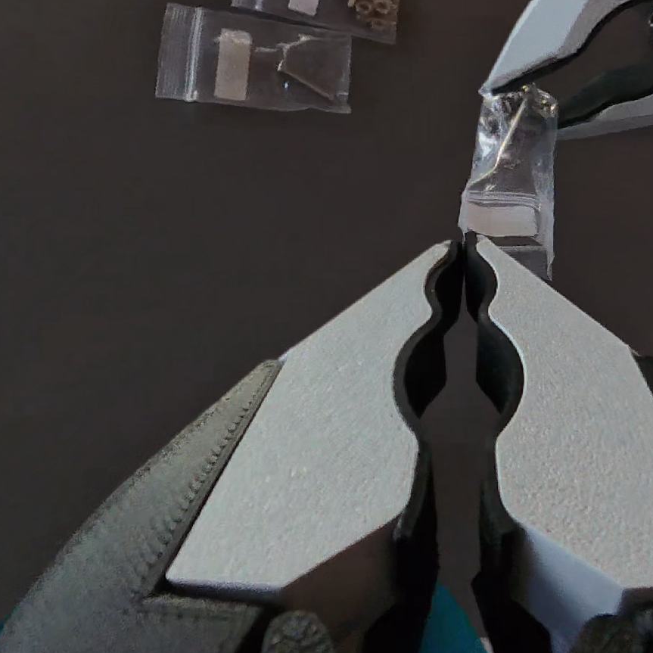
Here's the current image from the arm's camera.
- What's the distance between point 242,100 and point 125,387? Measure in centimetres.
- 10.5 cm
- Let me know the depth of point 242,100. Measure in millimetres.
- 221 mm
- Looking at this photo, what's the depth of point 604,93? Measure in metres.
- 0.147 m
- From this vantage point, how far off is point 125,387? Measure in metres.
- 0.186 m
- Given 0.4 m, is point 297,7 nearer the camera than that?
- yes
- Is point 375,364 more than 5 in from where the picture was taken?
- no
